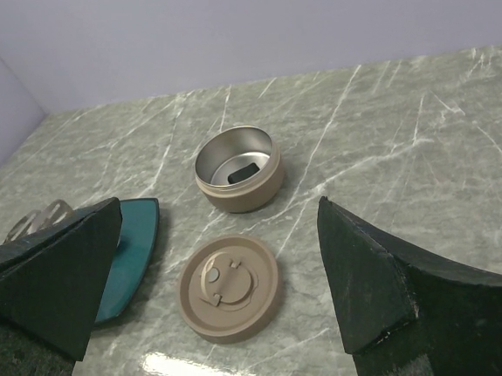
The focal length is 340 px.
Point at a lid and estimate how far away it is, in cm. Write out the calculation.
Location: (229, 284)
Endpoints: (229, 235), (229, 342)
Size in pixels = 342 - 235 = 107 px
Physical size ≈ 11.4 cm
Distance = focal length * physical size / size in pixels = 340 * 11.4 / 107 = 36.2 cm
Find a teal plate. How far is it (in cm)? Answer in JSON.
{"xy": [140, 212], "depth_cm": 48.3}
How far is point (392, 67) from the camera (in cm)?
54.8
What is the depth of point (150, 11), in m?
0.631
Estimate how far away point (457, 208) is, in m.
0.350
